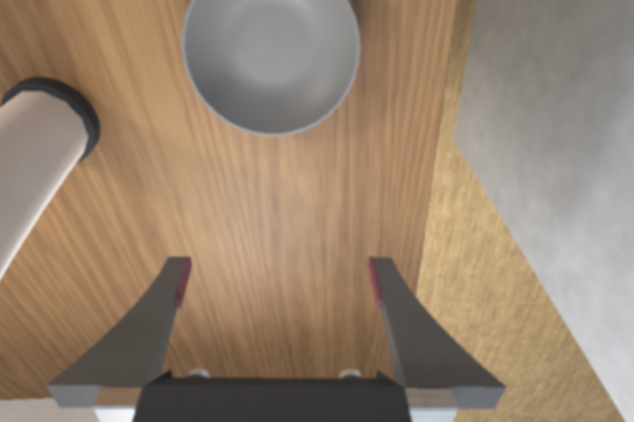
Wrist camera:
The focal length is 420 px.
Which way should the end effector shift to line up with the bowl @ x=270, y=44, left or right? Left, no doubt.
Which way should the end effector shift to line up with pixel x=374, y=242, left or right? Right, no doubt.
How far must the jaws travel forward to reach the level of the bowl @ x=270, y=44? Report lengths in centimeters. Close to 28.5 centimeters.
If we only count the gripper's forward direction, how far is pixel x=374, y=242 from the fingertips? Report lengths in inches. That'd be 11.8 inches.
